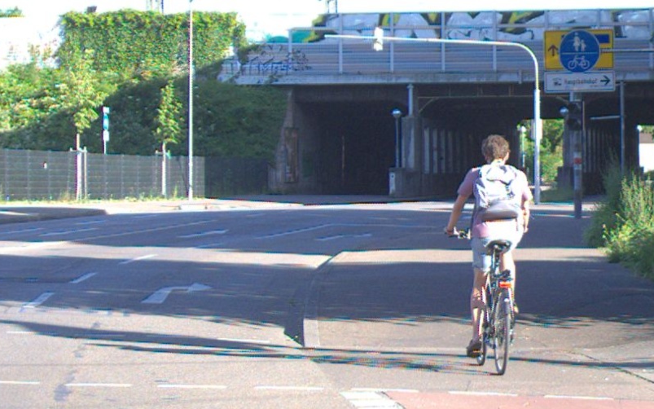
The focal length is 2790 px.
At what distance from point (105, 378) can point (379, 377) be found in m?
2.08

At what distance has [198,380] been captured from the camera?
67.2 ft

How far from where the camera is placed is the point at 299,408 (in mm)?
18384

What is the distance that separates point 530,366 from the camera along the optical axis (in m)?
21.9

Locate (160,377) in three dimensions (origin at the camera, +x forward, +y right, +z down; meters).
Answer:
(20.68, -1.23, 1.27)

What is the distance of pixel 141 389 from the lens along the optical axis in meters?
19.8

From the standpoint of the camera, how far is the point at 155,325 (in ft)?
90.6

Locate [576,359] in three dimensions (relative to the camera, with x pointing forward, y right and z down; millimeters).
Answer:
(23642, 2112, 1310)

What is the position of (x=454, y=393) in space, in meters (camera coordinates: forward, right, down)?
(19.76, 0.90, 1.32)

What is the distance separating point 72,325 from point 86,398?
326 inches

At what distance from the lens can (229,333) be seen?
2669 centimetres

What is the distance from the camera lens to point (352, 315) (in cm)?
2839

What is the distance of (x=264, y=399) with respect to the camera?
62.5 feet

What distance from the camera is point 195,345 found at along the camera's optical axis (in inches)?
981
